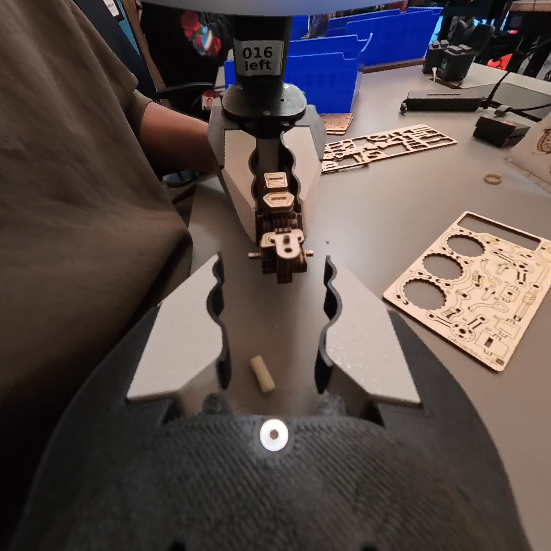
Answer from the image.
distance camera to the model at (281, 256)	10.7 cm
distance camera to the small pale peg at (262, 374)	16.8 cm
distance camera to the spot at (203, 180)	38.4 cm
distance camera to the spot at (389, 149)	38.6 cm
